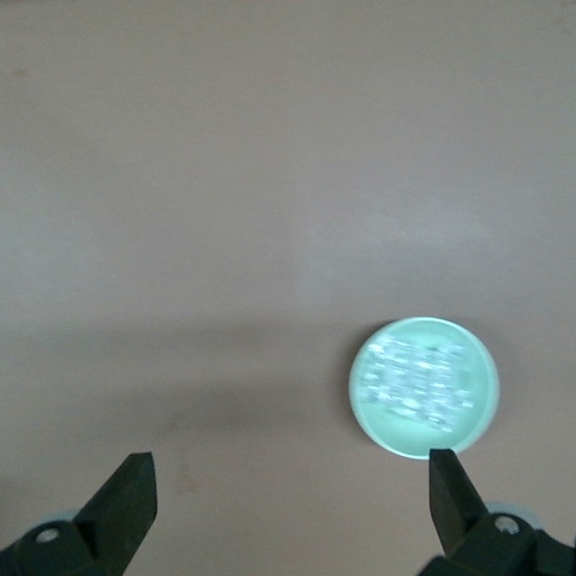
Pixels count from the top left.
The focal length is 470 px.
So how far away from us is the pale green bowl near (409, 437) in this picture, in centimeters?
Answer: 45.6 cm
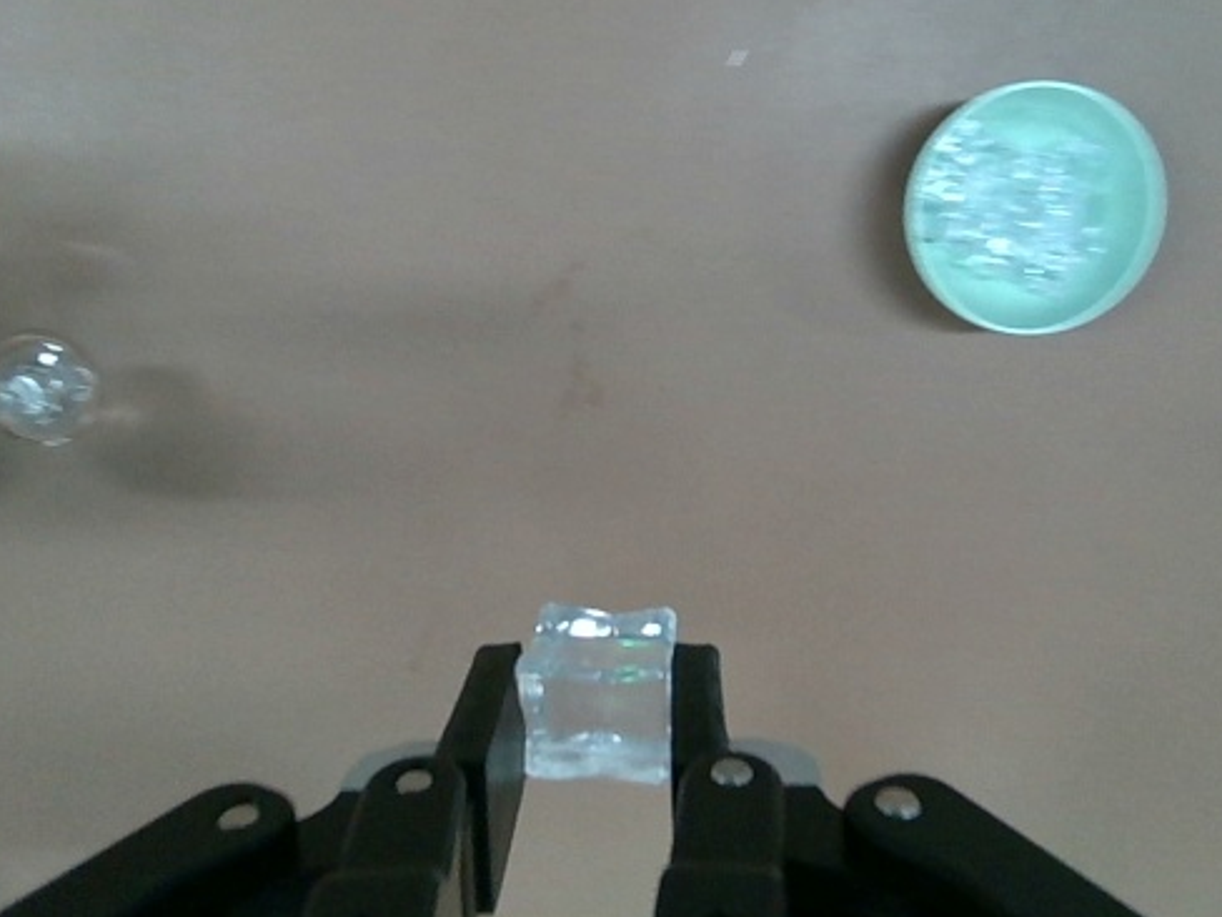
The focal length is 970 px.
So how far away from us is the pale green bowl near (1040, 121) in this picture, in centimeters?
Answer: 54.6 cm
